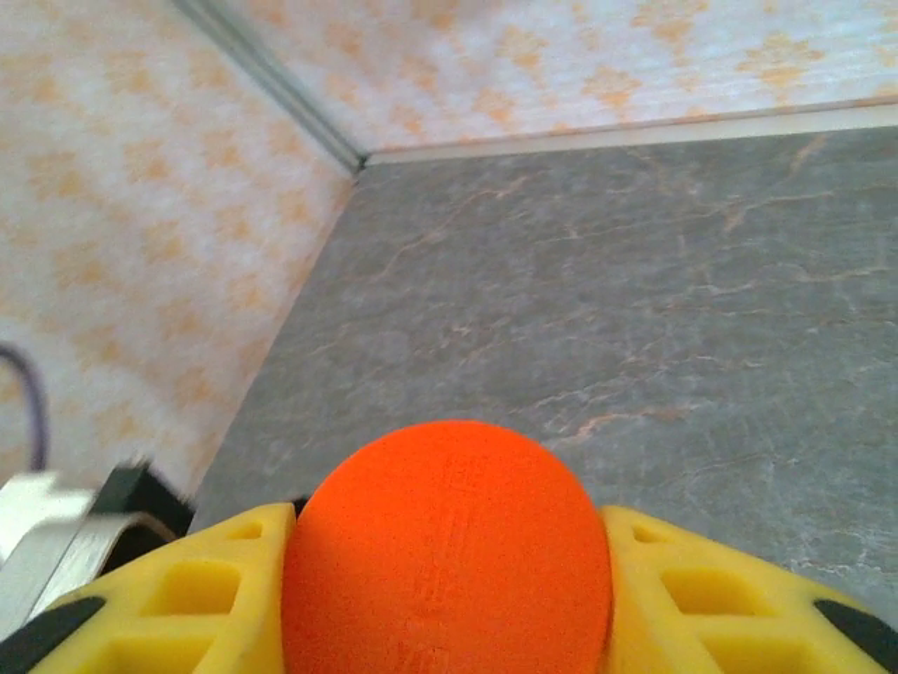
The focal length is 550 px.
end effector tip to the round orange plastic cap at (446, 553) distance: 22 mm
